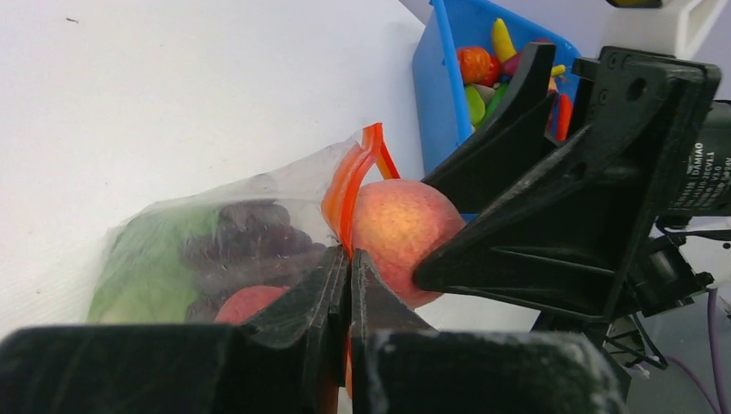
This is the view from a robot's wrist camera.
[INFO] the point at (42, 85) camera depth: 39.5 centimeters
[INFO] the point at (249, 160) depth beyond the point at (50, 255): 13.0 centimeters
[INFO] nearer to lens (the point at (540, 114) / the point at (322, 87)): the point at (540, 114)
[INFO] the point at (219, 14) z-depth: 56.2 centimeters
[INFO] the point at (665, 343) depth: 57.7 centimeters
